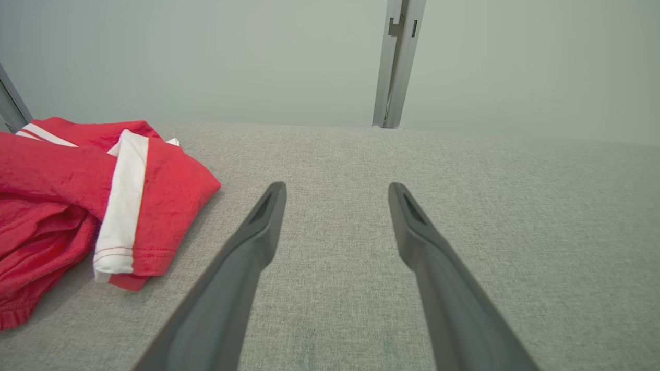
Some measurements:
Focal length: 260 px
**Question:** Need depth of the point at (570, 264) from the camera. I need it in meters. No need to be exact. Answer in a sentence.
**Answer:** Relative to the camera, the point at (570, 264) sits at a depth of 0.21 metres.

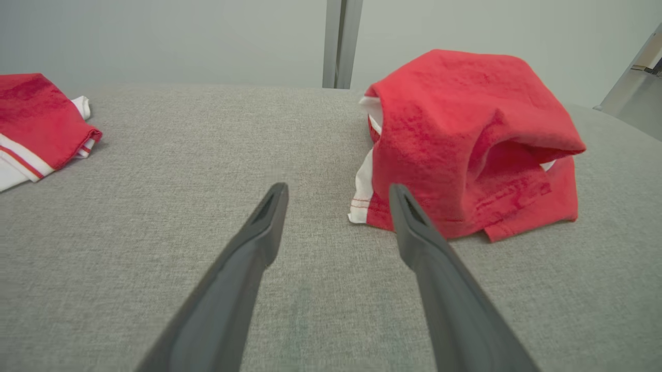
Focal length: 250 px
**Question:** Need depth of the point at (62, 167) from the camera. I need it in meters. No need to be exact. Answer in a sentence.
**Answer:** Relative to the camera, the point at (62, 167) sits at a depth of 0.20 metres.

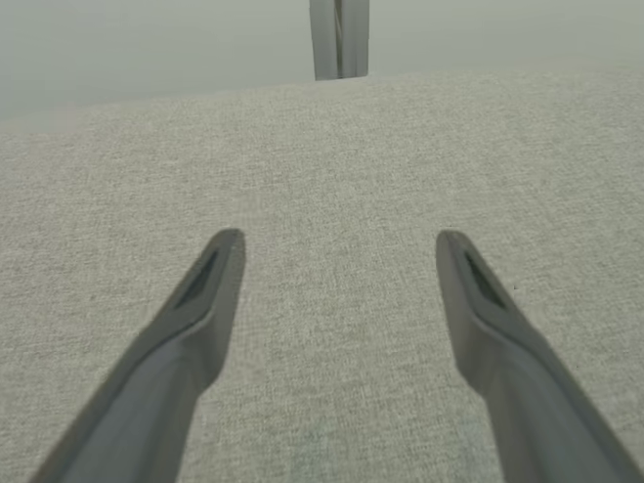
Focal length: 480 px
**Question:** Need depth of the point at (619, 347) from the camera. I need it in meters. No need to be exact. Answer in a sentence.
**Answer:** Relative to the camera, the point at (619, 347) sits at a depth of 0.17 metres.

